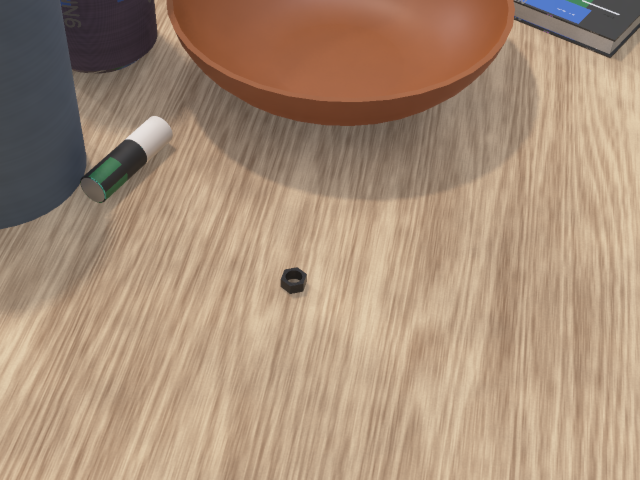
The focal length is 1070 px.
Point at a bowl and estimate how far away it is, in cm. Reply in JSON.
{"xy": [342, 53], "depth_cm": 55.1}
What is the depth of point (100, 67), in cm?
53.0
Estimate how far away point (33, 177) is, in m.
0.451
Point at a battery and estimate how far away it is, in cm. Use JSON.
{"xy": [126, 159], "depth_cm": 47.5}
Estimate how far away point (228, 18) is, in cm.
55.3
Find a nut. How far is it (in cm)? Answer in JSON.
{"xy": [293, 275], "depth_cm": 44.3}
